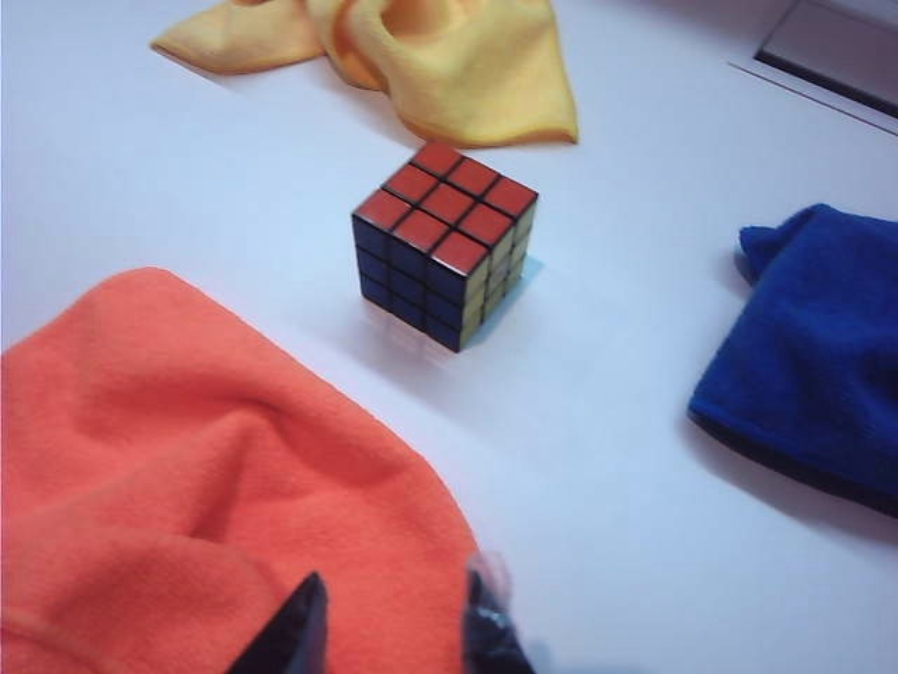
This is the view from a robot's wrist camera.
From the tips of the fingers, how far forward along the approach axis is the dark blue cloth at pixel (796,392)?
Close to 14 cm.
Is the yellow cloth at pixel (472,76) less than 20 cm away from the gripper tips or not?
no
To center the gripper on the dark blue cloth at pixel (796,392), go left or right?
Right for the dark blue cloth at pixel (796,392).
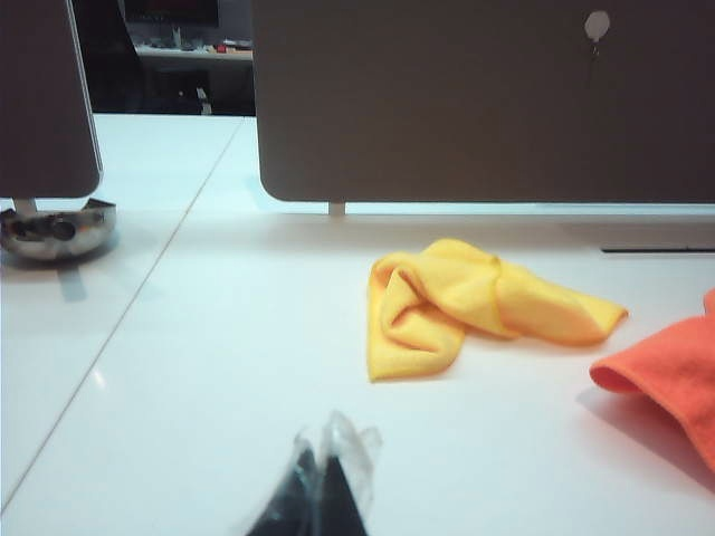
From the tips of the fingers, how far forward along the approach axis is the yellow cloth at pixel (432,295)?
Close to 31 cm.
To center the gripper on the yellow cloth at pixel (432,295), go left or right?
Right for the yellow cloth at pixel (432,295).
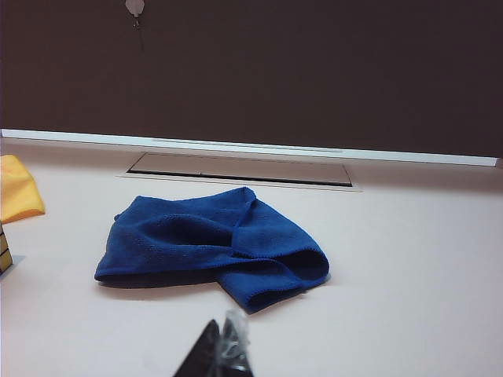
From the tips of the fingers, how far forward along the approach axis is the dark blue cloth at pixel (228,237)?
Close to 23 cm.
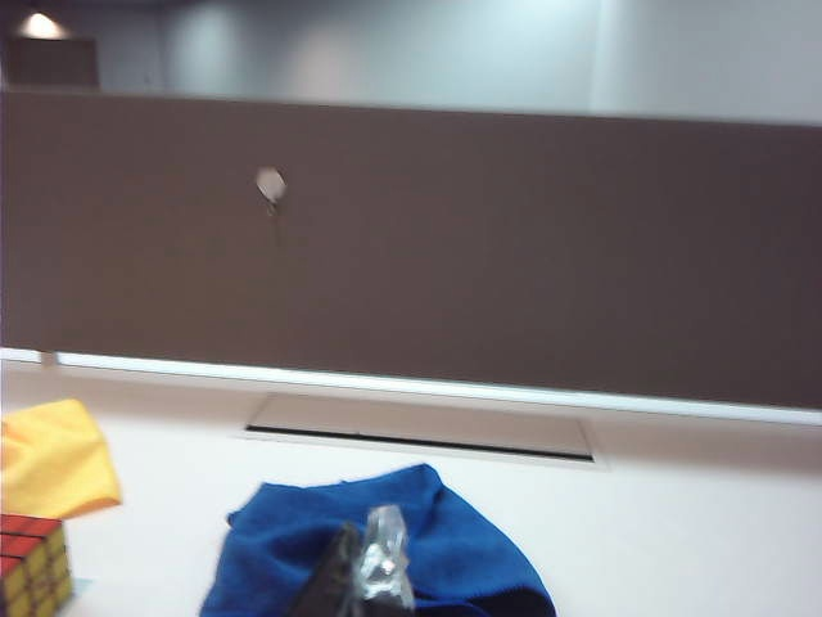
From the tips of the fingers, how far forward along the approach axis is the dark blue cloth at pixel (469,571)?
Close to 19 cm.
